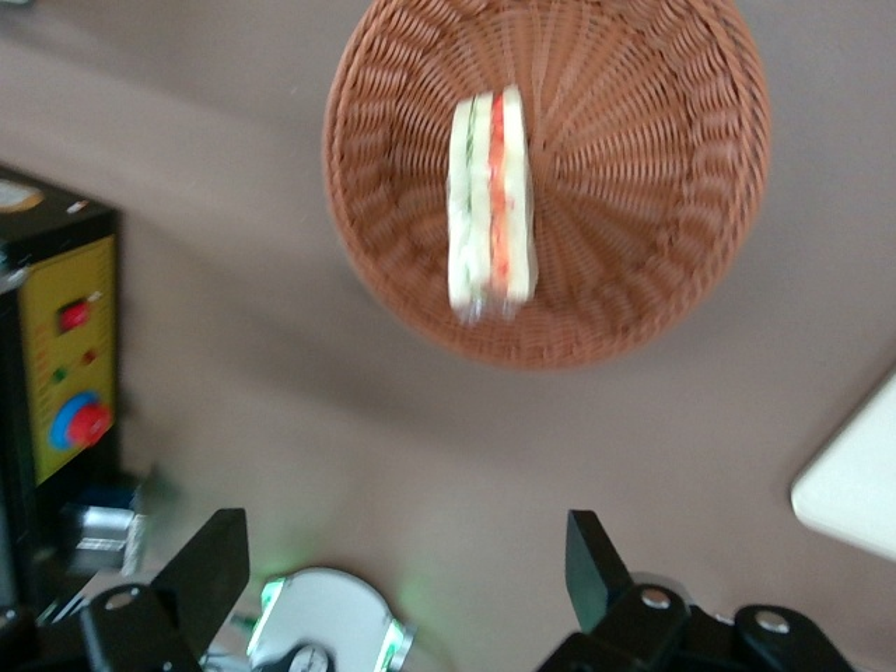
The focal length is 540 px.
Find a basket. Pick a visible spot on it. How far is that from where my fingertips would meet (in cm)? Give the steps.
Where the fingertips would meet: pixel (411, 517), depth ≈ 16.3 cm
Basket: pixel (646, 98), depth ≈ 37.0 cm
Ahead = object depth - fingertip depth = 37.0 - 16.3 = 20.7 cm
Right of the fingertips ≈ 14.5 cm
Down from the fingertips ≈ -22.0 cm
Distance = √(ahead² + right² + down²) = √(20.7² + 14.5² + (-22.0)²) = 33.5 cm
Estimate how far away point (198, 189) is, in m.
0.475
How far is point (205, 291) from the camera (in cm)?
52.2
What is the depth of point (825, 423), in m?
0.465
